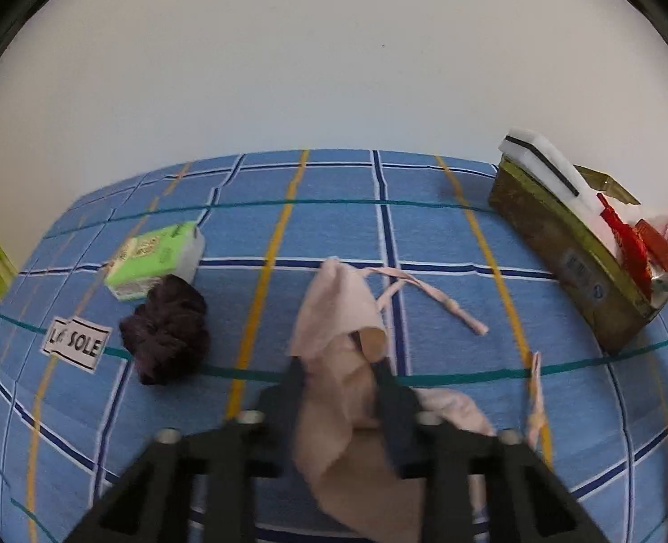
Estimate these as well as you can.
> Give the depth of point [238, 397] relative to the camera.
Approx. 11.9cm
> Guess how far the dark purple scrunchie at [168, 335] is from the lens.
Approx. 11.6cm
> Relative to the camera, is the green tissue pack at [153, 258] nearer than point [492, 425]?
No
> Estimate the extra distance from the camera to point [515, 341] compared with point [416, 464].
Approx. 7.1cm
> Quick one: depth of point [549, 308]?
Approx. 14.5cm
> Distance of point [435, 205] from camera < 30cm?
Yes
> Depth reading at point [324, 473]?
Approx. 8.0cm
